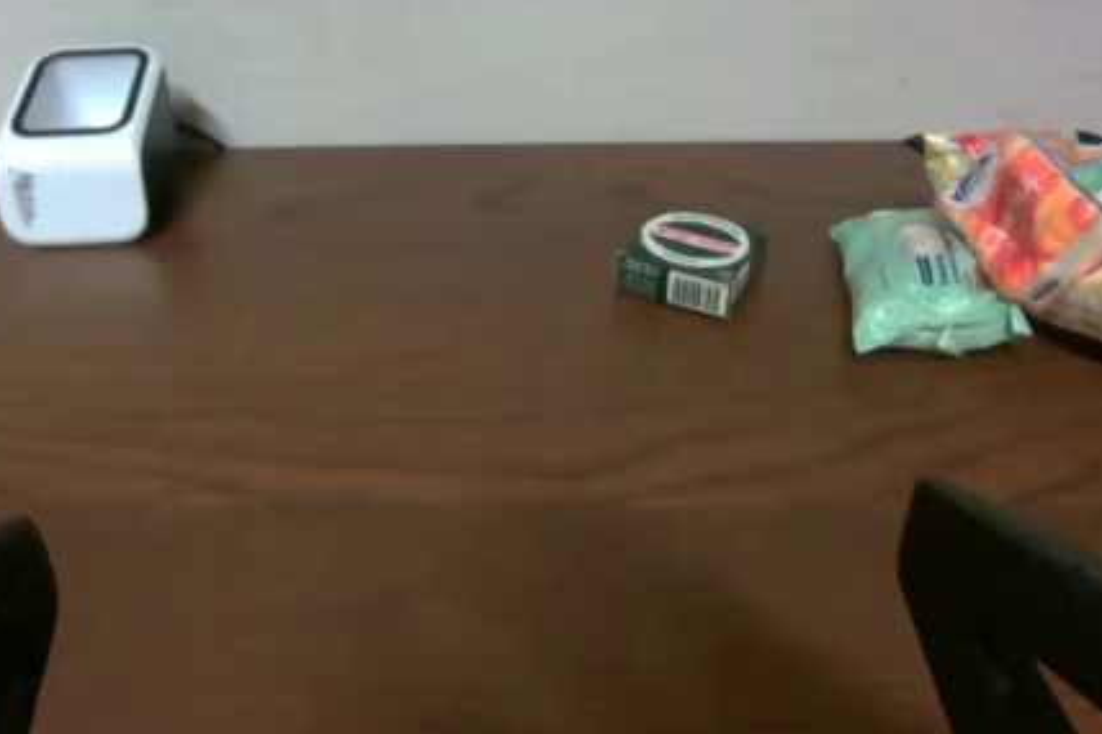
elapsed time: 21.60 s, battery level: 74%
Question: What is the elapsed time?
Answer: 21.60 s

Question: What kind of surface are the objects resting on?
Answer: They are resting on a brown surface with a wood grain look.

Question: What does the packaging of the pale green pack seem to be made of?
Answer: Soft plastic film

Question: would the small dark green box seen at (691, 261) be more than 0.09 metres across
Answer: no

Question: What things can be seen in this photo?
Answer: There is a white and black device with a square window, a small dark green box, a pale green pack, a colourful shiny bag, and dark gripper fingers at the edges.

